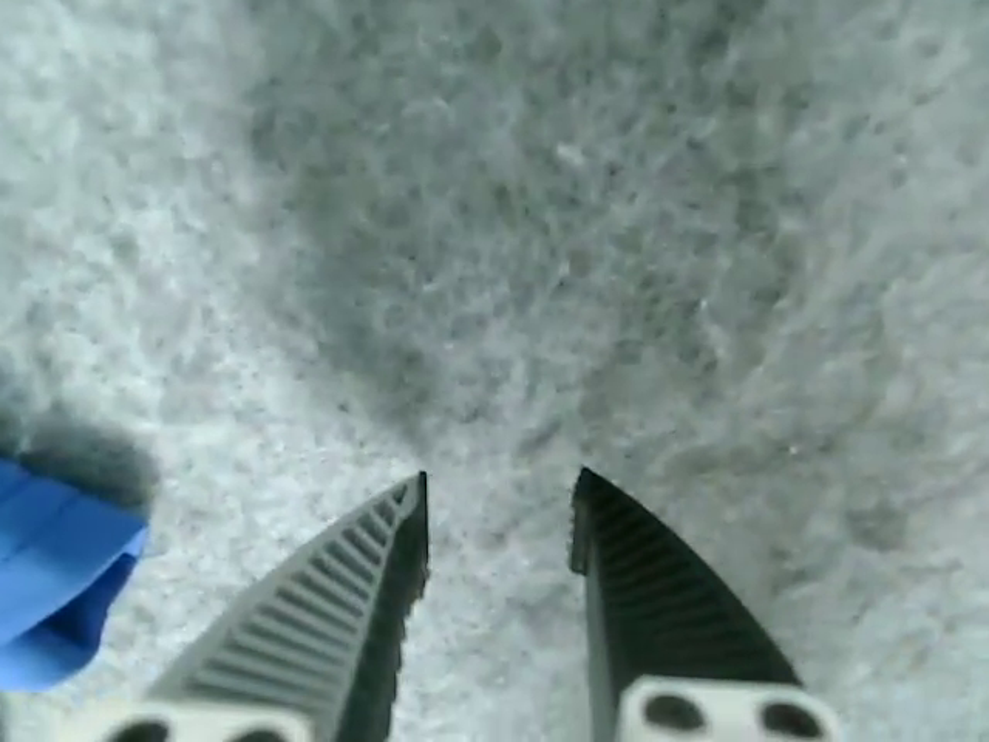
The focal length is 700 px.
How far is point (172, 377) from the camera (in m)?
0.112
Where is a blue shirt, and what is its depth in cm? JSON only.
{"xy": [45, 588], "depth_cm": 10.6}
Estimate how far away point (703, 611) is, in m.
0.091
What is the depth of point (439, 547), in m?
0.141
